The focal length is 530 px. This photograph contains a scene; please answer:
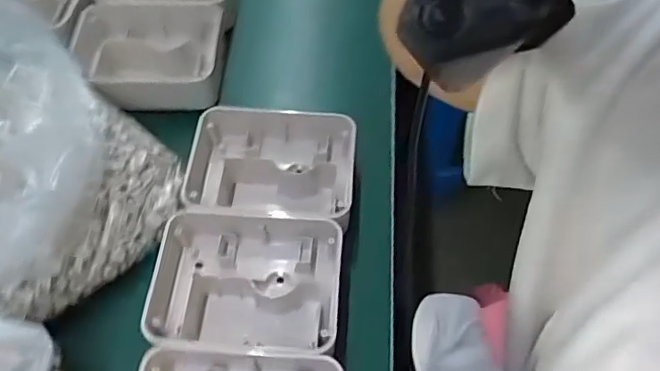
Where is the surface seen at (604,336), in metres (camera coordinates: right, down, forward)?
(0.131, 0.072, 0.256)

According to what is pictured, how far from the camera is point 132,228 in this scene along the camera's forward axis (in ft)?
1.271

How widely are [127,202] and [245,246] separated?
9.3cm

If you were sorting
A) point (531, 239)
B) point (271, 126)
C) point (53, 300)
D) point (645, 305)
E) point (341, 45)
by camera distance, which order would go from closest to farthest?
point (645, 305), point (531, 239), point (53, 300), point (271, 126), point (341, 45)

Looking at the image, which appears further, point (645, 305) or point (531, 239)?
point (531, 239)

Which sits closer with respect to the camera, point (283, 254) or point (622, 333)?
point (622, 333)

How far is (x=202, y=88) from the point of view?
462 mm

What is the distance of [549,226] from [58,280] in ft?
1.010

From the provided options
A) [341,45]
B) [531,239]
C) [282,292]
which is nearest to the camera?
[531,239]

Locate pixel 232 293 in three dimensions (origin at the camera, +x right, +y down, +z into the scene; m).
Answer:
(-0.072, 0.080, 0.394)

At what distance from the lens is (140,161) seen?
0.404 m

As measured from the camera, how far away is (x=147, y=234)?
0.397 m

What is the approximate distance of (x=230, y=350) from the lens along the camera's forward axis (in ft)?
1.115

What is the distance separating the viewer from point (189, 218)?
1.286ft

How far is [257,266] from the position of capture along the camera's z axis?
405 millimetres

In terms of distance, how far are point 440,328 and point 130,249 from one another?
0.285 metres

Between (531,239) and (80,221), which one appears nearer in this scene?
(531,239)

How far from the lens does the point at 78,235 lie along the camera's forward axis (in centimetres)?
35.8

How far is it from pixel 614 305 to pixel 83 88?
38.9cm

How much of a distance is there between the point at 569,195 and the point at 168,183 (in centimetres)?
28.6

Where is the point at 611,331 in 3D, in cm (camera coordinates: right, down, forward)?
(13.4, 6.9, 25.4)

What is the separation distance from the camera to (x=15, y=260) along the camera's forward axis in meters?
0.321
